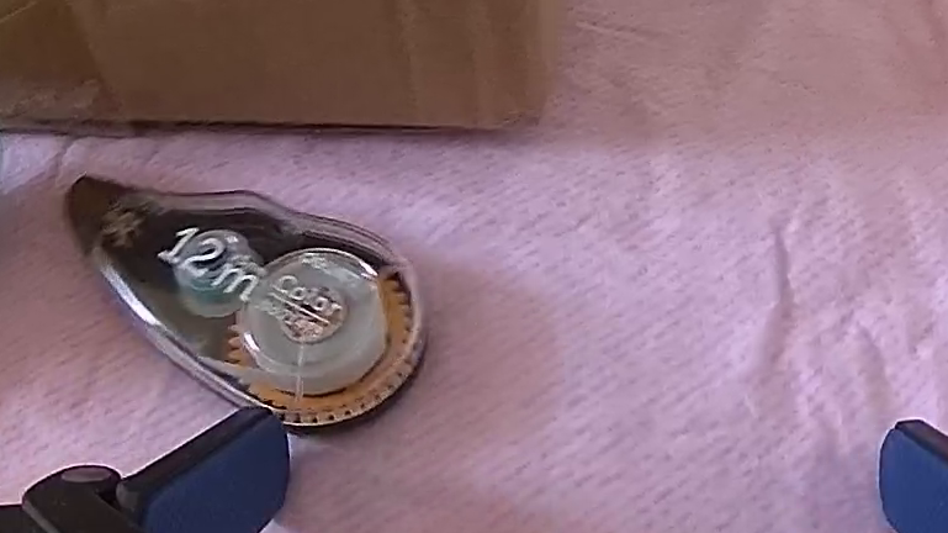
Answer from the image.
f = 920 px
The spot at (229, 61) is 2.7 cm above the table.
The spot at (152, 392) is 0.0 cm above the table.
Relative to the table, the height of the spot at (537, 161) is 0.0 cm.
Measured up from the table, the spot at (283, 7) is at 4.1 cm.
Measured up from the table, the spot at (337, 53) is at 2.9 cm.
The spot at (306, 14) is 3.9 cm above the table.
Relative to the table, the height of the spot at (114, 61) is 2.8 cm.
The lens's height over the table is 14.2 cm.
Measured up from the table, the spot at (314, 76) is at 2.2 cm.
